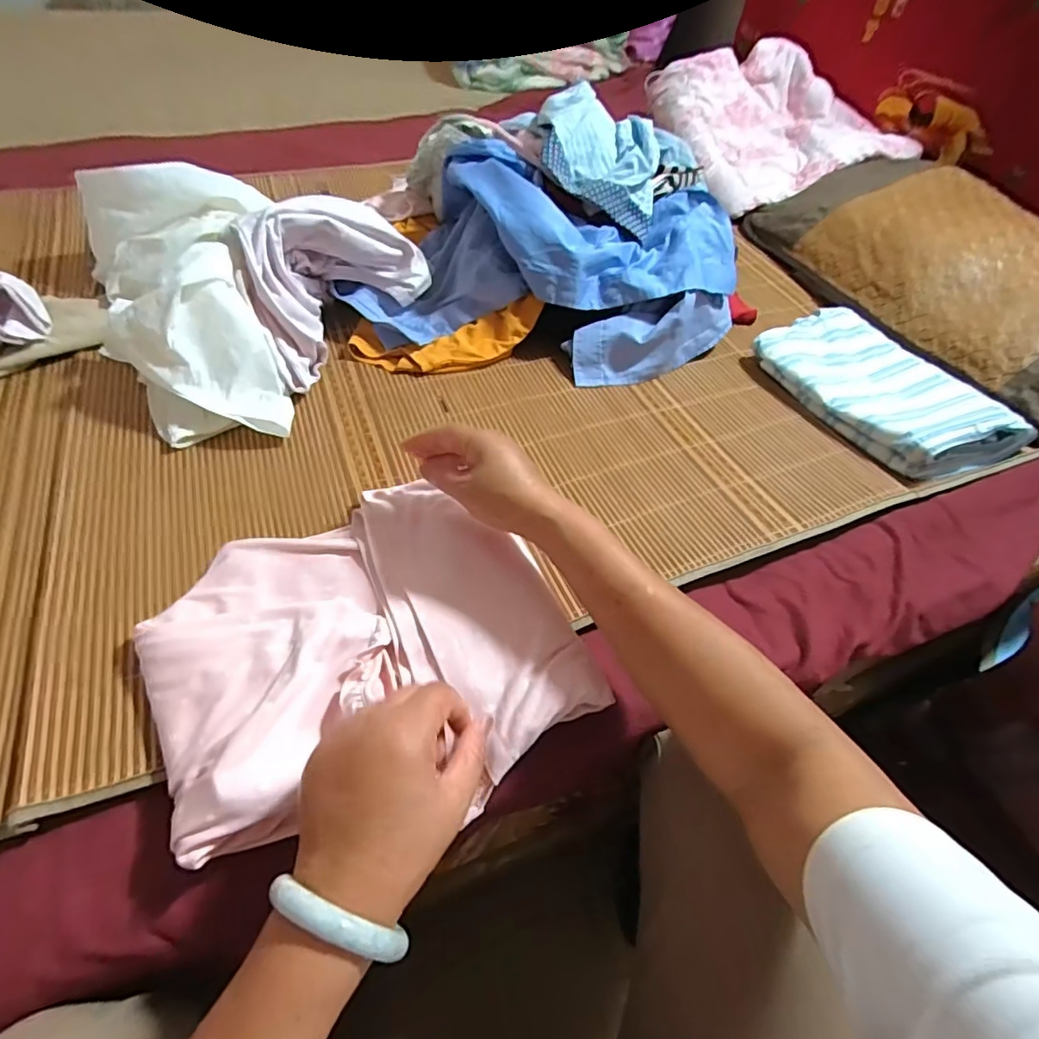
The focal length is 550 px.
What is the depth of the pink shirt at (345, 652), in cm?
41.9
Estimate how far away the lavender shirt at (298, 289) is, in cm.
65.4
